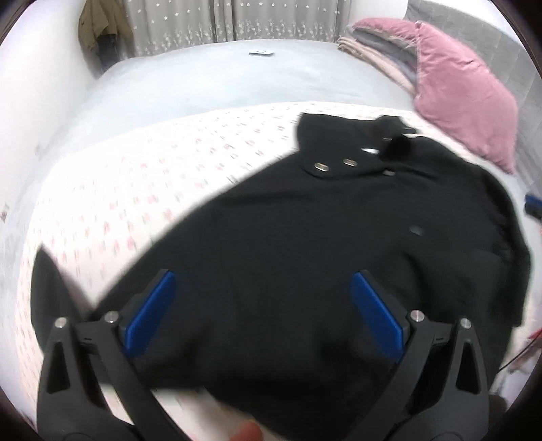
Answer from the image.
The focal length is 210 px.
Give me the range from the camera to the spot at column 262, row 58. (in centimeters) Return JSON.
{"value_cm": 63.2}
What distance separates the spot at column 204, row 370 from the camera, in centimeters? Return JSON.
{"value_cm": 13.9}
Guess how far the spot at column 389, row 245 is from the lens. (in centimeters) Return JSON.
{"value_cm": 20.1}
